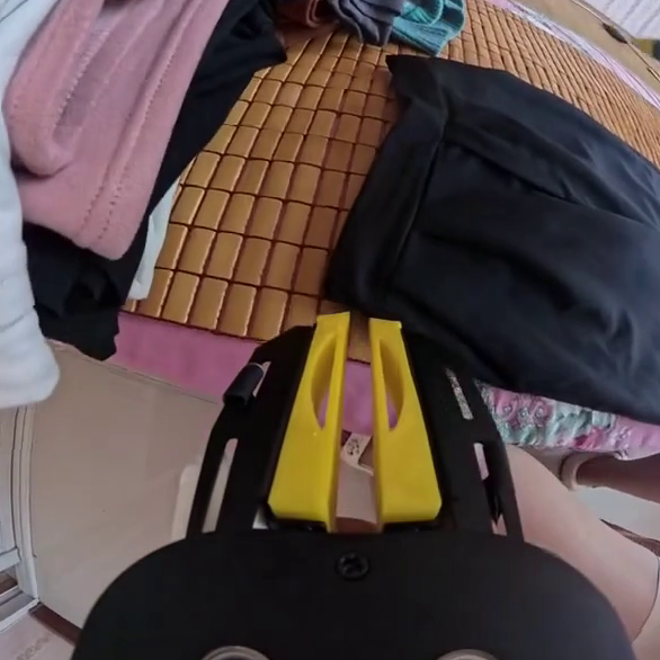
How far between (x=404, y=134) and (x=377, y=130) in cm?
3.7

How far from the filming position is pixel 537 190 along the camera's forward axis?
30.7 centimetres

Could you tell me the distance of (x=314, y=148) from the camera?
0.31 metres

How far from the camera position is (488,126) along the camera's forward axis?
31.2 centimetres

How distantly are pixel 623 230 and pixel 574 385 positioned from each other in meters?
0.22

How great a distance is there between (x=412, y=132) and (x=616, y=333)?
0.34 m

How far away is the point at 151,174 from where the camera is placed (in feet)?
0.40

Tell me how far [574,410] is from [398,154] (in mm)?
351

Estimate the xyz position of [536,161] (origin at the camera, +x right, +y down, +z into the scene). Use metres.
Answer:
(0.256, -0.212, 0.309)

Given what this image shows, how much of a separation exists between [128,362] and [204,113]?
232 millimetres

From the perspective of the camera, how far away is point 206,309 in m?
0.27

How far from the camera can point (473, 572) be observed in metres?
0.04

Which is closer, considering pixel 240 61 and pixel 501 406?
pixel 240 61

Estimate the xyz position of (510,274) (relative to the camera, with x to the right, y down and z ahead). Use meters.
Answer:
(0.183, -0.056, 0.286)

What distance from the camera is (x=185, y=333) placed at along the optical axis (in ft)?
0.89

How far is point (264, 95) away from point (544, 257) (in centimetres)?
38.7

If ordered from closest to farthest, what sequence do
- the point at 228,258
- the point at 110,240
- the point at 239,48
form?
1. the point at 110,240
2. the point at 239,48
3. the point at 228,258

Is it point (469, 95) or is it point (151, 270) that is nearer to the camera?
point (151, 270)

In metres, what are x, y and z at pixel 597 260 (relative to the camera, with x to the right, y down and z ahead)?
(0.308, -0.078, 0.278)

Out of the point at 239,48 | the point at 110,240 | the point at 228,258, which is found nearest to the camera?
the point at 110,240

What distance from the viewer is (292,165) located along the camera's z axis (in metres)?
0.31

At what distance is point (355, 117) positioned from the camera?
328 millimetres

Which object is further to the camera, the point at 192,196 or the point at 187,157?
the point at 192,196
